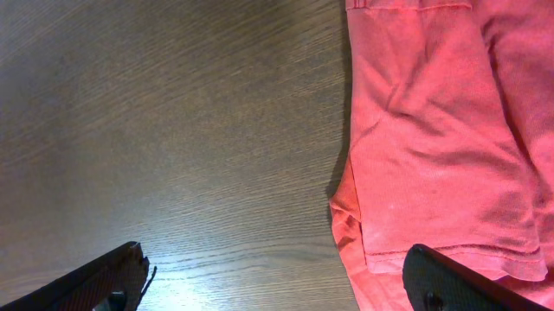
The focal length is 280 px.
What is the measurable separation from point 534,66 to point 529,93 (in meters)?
0.015

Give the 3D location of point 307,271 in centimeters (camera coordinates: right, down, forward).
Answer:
(2.9, 10.3, 24.7)

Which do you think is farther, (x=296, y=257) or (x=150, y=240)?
(x=150, y=240)

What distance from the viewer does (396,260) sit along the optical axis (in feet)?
0.702

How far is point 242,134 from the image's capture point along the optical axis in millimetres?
232

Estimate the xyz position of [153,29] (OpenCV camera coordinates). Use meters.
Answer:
(-0.101, -0.104, 0.233)

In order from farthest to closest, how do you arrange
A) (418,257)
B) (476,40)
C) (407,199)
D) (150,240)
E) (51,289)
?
(150,240), (407,199), (476,40), (418,257), (51,289)

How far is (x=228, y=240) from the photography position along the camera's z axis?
0.863 feet

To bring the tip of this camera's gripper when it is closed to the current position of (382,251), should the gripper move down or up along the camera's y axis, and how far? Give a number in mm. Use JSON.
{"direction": "down", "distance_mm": 40}

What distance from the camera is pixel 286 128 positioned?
220 mm

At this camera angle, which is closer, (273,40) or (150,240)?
(273,40)

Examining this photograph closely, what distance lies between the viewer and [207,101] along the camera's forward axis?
9.22 inches

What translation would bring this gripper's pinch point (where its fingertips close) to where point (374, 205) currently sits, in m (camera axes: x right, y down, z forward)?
(0.073, 0.002, 0.110)

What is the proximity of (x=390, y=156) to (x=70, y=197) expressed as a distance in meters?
0.335

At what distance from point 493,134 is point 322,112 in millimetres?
109

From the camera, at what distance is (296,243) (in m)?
0.243

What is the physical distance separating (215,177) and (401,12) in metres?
0.186

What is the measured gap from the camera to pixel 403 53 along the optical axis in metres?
0.175

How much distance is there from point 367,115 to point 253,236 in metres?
0.145

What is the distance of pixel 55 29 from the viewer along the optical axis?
0.262 metres

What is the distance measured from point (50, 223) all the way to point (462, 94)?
436 mm

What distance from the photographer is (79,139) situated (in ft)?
0.943

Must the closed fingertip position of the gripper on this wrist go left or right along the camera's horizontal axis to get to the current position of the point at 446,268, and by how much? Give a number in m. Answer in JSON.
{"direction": "right", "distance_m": 0.046}

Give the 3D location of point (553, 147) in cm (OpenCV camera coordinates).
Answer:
(16.3, -0.4, 16.3)

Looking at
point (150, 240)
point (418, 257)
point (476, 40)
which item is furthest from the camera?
point (150, 240)

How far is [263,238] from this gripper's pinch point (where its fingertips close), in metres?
0.162

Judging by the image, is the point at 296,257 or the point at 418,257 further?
the point at 296,257
